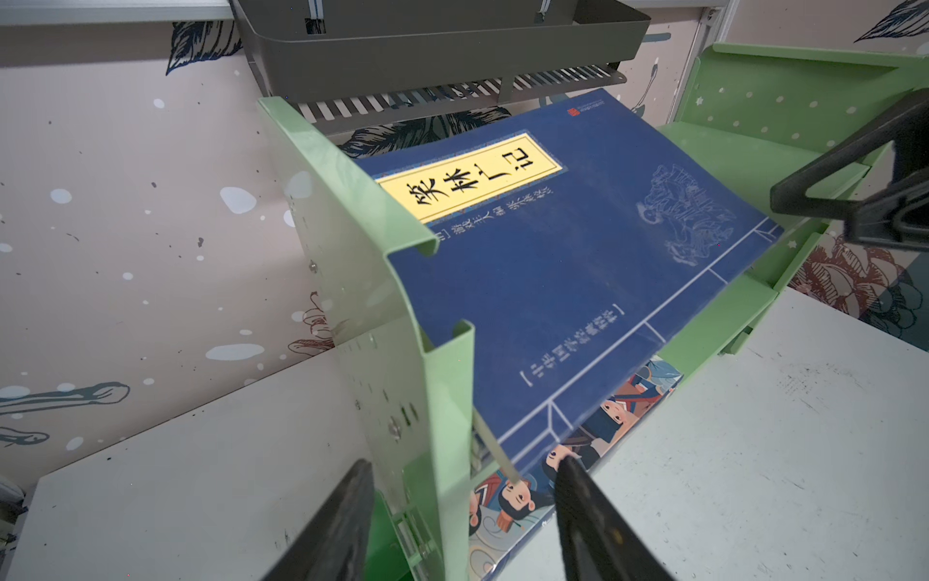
Which one are the fingertips closer to: the cartoon-cover book at (511, 509) or the navy book at (595, 238)? Answer: The navy book.
Please estimate the fingertips' distance from the yellow label at (437, 188). (Unit: centimetres) Roughly is fine. Answer: Approx. 11cm.
